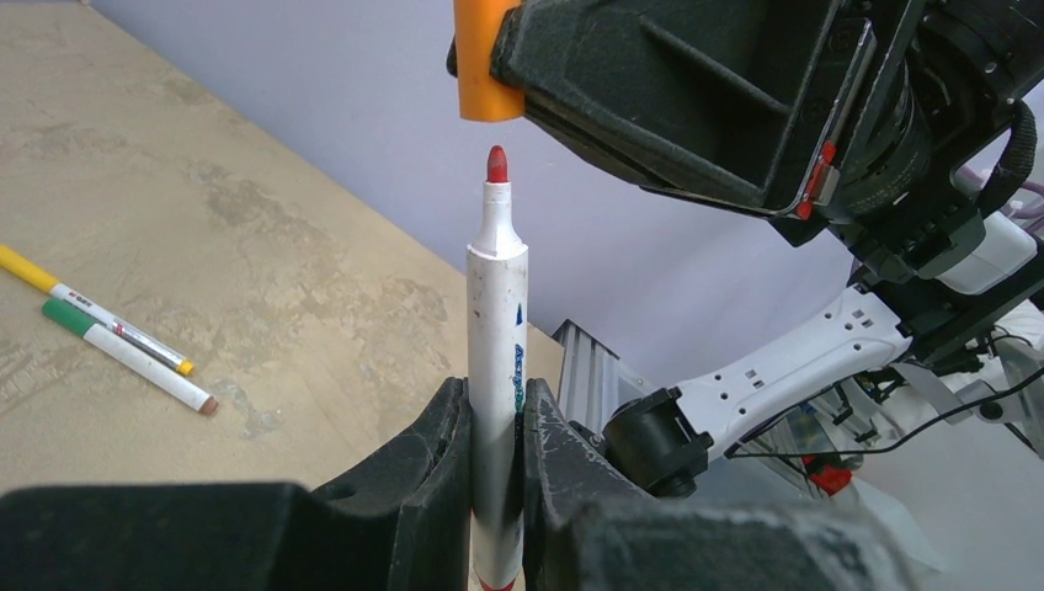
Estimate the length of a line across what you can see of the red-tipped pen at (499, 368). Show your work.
True size ~ 1.2 cm
Edge pixels: (468, 368), (525, 368)
Size in pixels = 525 - 468 = 57 px
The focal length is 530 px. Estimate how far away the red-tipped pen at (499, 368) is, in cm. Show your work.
Distance = focal length * true size / size in pixels = 530 * 1.2 / 57 = 11.2 cm
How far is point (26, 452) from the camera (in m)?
0.29
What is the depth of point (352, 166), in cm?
69.5
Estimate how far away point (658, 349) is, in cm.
77.7
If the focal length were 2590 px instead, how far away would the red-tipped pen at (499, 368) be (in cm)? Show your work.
Distance = focal length * true size / size in pixels = 2590 * 1.2 / 57 = 54.5 cm
